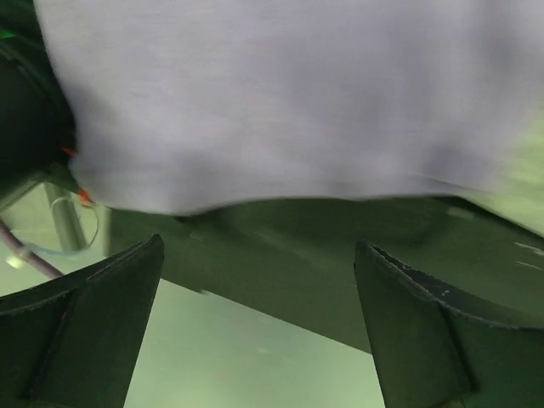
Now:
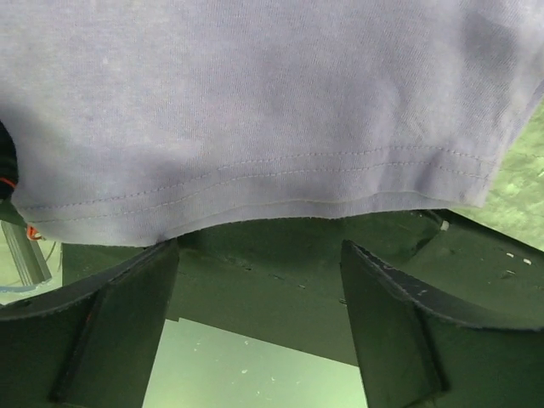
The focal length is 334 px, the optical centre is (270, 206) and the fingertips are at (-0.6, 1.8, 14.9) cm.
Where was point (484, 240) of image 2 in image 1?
[495, 227]
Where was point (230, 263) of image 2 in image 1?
[251, 237]
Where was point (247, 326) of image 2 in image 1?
[267, 304]
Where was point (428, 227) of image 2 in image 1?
[441, 212]
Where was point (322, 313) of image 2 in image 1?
[338, 295]
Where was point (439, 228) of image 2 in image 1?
[452, 214]
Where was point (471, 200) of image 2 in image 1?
[479, 184]
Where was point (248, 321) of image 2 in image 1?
[268, 298]
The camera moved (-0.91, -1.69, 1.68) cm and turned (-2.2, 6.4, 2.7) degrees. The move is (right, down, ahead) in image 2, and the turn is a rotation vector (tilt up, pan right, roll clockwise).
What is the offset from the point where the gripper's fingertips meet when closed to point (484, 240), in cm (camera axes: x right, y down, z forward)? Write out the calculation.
In image 1: (495, 227)
Lens distortion: small
Without the rotation = (495, 227) rotated by (2.2, -6.4, -2.7) degrees = (445, 204)
Shift in x = 445 - 484 = -39 px
Pixels from centre = 445 - 270 = 175 px
Depth = (focal length * move right - pixels from centre * move ahead) / shift = (334 * (-0.91) - 175 * 1.68) / (-39) = (-303.94 - 294) / (-39) = -597.94 / (-39) = 15.3 cm
Right of the camera = (x - centre x) * depth / focal length = (484 - 270) * 15.3 / 334 = 9.8 cm
Down from the camera = (y - centre y) * depth / focal length = (240 - 206) * 15.3 / 334 = 1.6 cm
Offset = (right, down, depth) - fingertips = (9.8, 1.6, 15.3) - (-0.6, 1.8, 14.9) = (10.4, -0.2, 0.4) cm
Between the fingers? no
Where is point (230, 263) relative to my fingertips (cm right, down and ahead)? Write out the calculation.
In image 1: (251, 237)
Lens distortion: small
Without the rotation = (251, 237) rotated by (2.2, -6.4, -2.7) degrees = (214, 226)
Shift in y = 226 - 263 = -37 px
Pixels from centre = 226 - 206 = 20 px
Depth = (focal length * move down - pixels from centre * move ahead) / shift = (334 * (-1.69) - 20 * 1.68) / (-37) = (-564.46 - 33.6) / (-37) = -598.06 / (-37) = 16.2 cm
Right of the camera = (x - centre x) * depth / focal length = (230 - 270) * 16.2 / 334 = -1.9 cm
Down from the camera = (y - centre y) * depth / focal length = (263 - 206) * 16.2 / 334 = 2.8 cm
Offset = (right, down, depth) - fingertips = (-1.9, 2.8, 16.2) - (-0.6, 1.8, 14.9) = (-1.3, 1.0, 1.3) cm
Between the fingers? maybe
